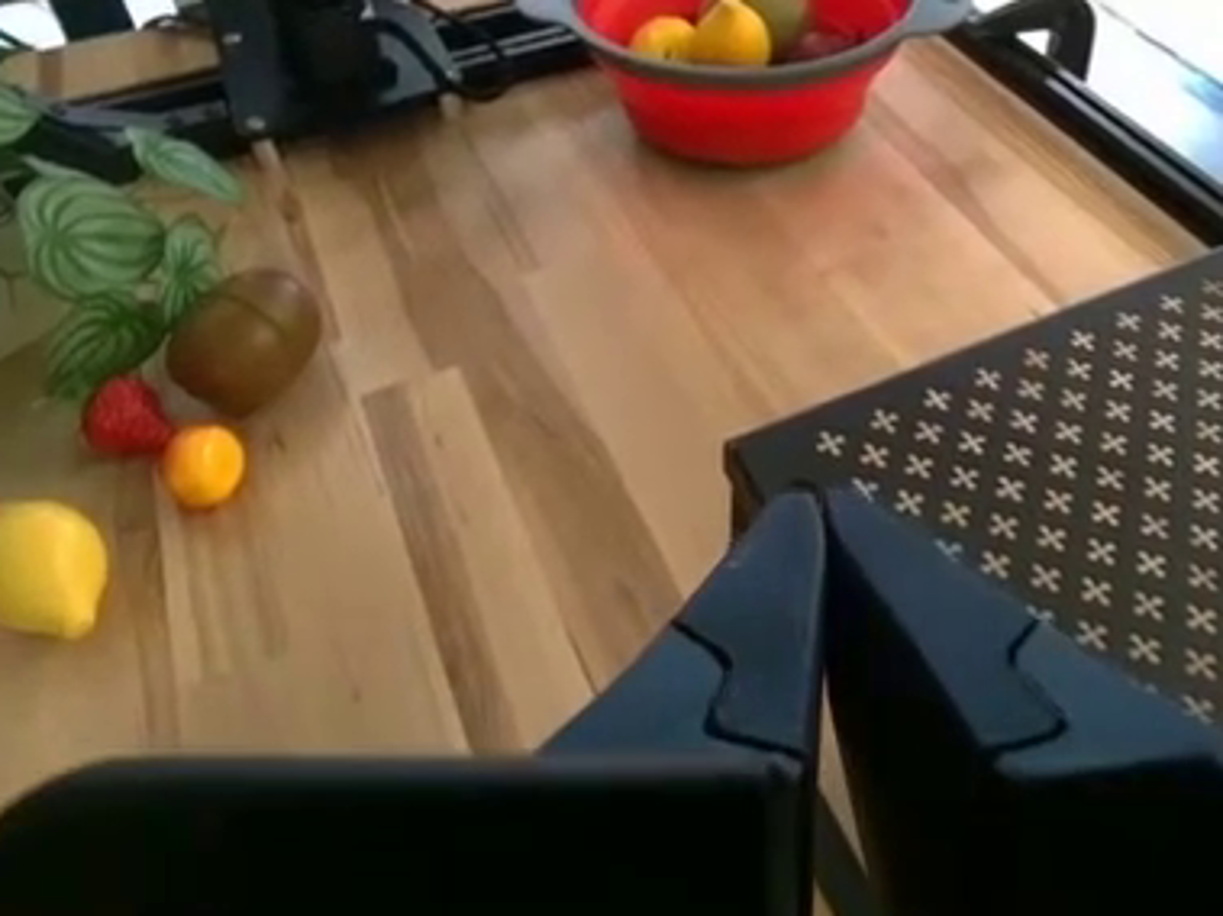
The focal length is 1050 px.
(1) Using screen coordinates where y increases downward, is the dy needed to move a cursor from the brown kiwi to the yellow lemon negative or positive?
1) negative
2) positive
Solution: 2
(2) Pushing the yellow lemon in a straight line until it touches the brown kiwi: which way does the yellow lemon travel in the camera's view, left or right?
1) left
2) right
Solution: 2
(3) Which vertical edge of the picture, right or left, is nearest to the brown kiwi?
1) right
2) left
Solution: 2
(4) Splitting the image down the middle and listing items per half, on which half's list, right or left, does the yellow lemon not appear?
1) right
2) left
Solution: 1
